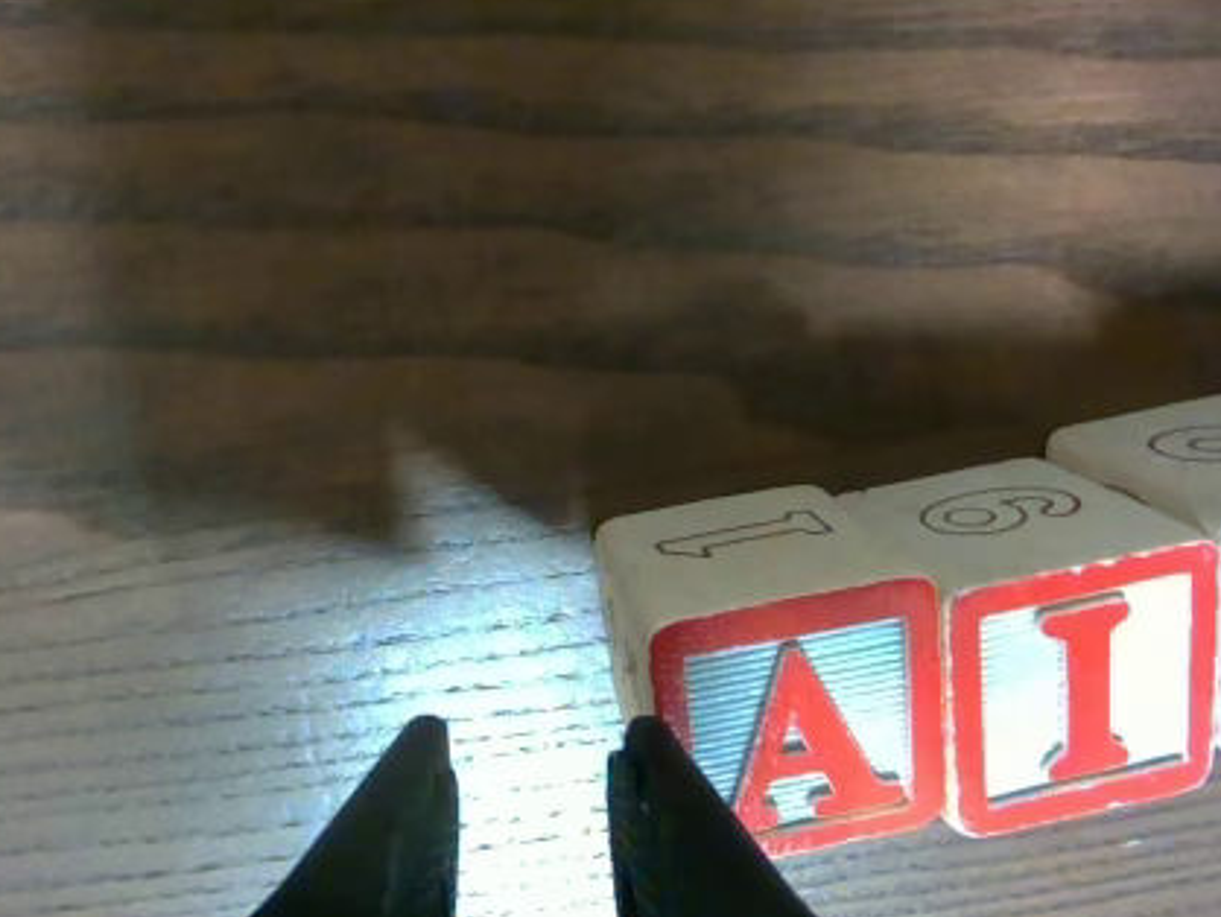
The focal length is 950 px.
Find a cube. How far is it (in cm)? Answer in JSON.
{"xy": [1076, 576], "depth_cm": 9.4}
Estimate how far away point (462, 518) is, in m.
0.12
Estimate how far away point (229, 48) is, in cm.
10.1
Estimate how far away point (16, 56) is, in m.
0.10
